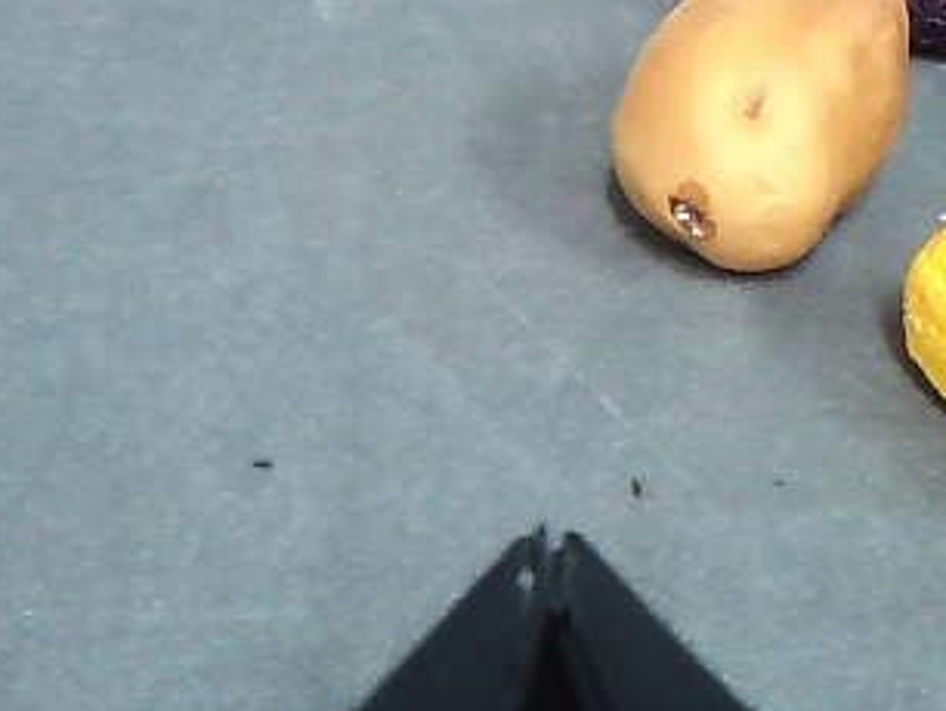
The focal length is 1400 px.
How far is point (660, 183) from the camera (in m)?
0.31
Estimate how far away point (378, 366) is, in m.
0.29
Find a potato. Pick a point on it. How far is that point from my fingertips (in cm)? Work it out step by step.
Where the fingertips would meet: at (547, 579), depth ≈ 13.3 cm
Potato: at (768, 85), depth ≈ 30.2 cm
Forward = object depth - fingertip depth = 30.2 - 13.3 = 16.9 cm
Right of the fingertips ≈ 4.7 cm
Down from the fingertips ≈ -7.2 cm
Straight-line distance = √(forward² + right² + down²) = √(16.9² + 4.7² + (-7.2)²) = 19.0 cm
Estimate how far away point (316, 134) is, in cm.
36.1
